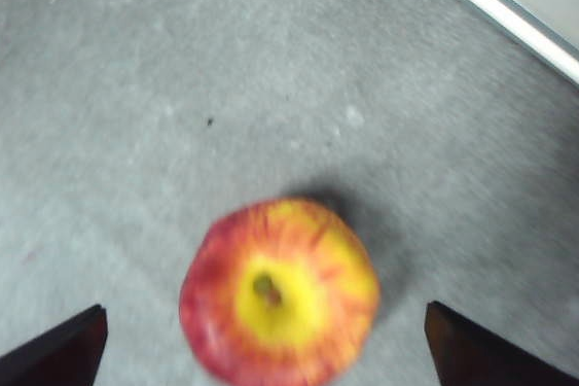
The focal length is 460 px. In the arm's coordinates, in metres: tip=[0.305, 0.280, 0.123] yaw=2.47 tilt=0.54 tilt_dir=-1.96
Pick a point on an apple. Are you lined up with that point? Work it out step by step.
Apple: at (279, 294)
Spot straight below the gripper: (283, 309)
Offset right in the image ≈ -0.002 m
Offset up in the image ≈ 0.005 m
Image right, in the arm's axes = (cos(yaw), sin(yaw)) = (cos(2.47), sin(2.47)) = (-0.783, 0.622)
Image up, in the arm's axes = (-sin(yaw), cos(yaw)) = (-0.622, -0.783)
Move = offset right · image right + offset up · image up = -0.002 · (-0.783, 0.622) + 0.005 · (-0.622, -0.783) = (-0.002, -0.005) m
Goal = tip + move = (0.305, 0.280) + (-0.002, -0.005) = (0.303, 0.275) m
Length of the move = √((-0.002)² + (-0.005)²) = 0.005 m
Lined up (within 0.02 m)? 0.005 < 0.02, so yes
